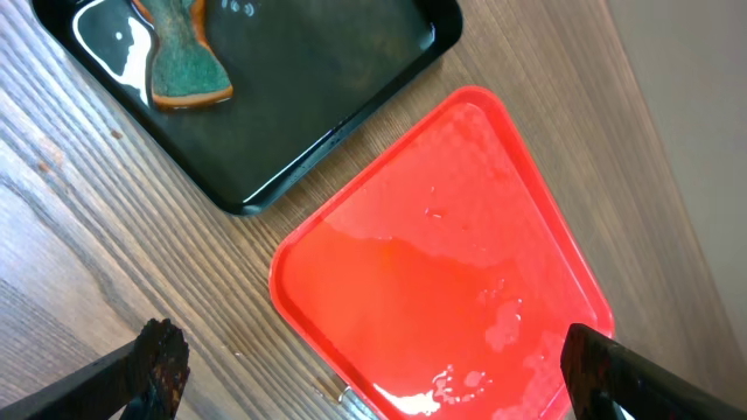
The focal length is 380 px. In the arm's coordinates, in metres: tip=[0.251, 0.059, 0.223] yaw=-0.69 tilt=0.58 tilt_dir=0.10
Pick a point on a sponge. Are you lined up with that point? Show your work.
Sponge: at (190, 83)
Going straight down, the gripper lands at: (250, 236)
Gap right in the picture ~ -0.043 m
Gap up in the picture ~ 0.110 m
Picture right, in the arm's axes = (cos(yaw), sin(yaw)) = (cos(-0.69), sin(-0.69)) = (0.771, -0.637)
Picture up, in the arm's axes = (-sin(yaw), cos(yaw)) = (0.637, 0.771)
Move = gap right * picture right + gap up * picture up = -0.043 * (0.771, -0.637) + 0.110 * (0.637, 0.771) = (0.037, 0.112) m
New position = tip + move = (0.251, 0.059) + (0.037, 0.112) = (0.288, 0.171) m
Distance to move = sqrt(0.037**2 + 0.112**2) = 0.118 m
Lined up (within 0.02 m)? 0.118 >= 0.02, so no
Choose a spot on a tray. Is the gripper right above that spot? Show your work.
Tray: at (434, 286)
Going straight down, the gripper lands at: (250, 236)
Gap right in the picture ~ 0.181 m
Gap up in the picture ~ -0.058 m
Picture right, in the arm's axes = (cos(yaw), sin(yaw)) = (cos(-0.69), sin(-0.69)) = (0.771, -0.637)
Picture up, in the arm's axes = (-sin(yaw), cos(yaw)) = (0.637, 0.771)
Move = gap right * picture right + gap up * picture up = 0.181 * (0.771, -0.637) + (-0.058) * (0.637, 0.771) = (0.103, -0.160) m
New position = tip + move = (0.251, 0.059) + (0.103, -0.160) = (0.354, -0.101) m
Distance to move = sqrt(0.103**2 + (-0.160)**2) = 0.190 m
Lined up (within 0.02 m)? 0.190 >= 0.02, so no
